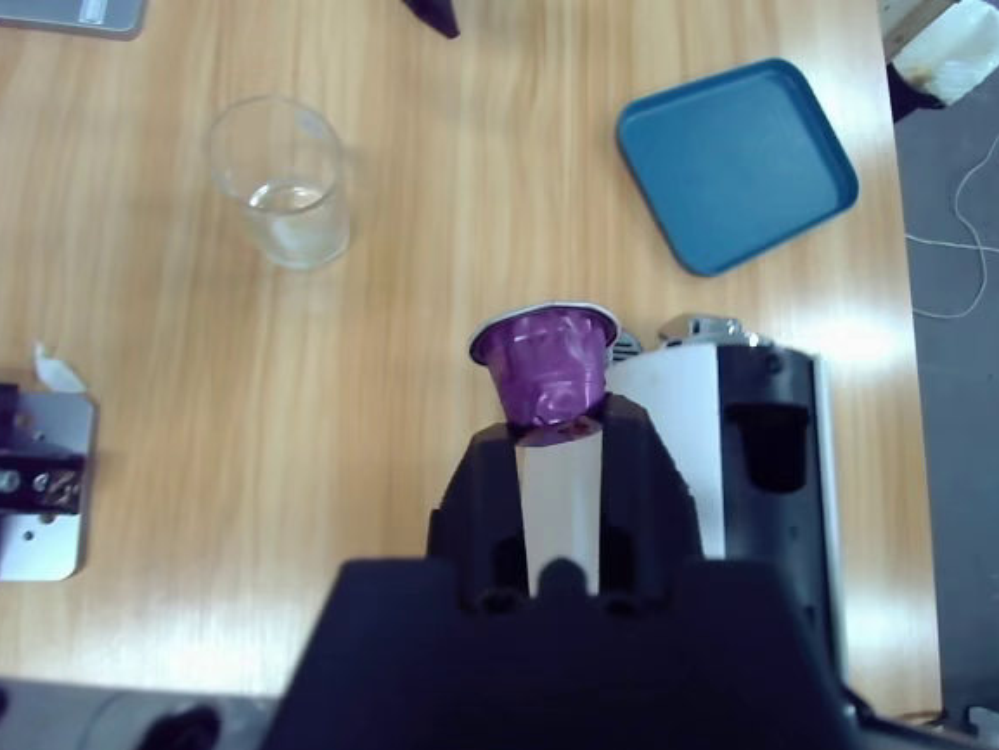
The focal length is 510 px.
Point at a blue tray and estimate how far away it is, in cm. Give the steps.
Location: (734, 155)
Edges: (698, 82), (778, 243)
Span in pixels = √((778 − 698)² + (243 − 82)²) = 180 px
Actual span ≈ 16.7 cm
Depth = focal length × actual span ÷ span in pixels = 510 × 16.7 ÷ 180 = 47.3 cm
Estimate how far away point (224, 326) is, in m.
0.34
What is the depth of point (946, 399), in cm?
157.3
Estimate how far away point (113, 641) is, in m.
0.31
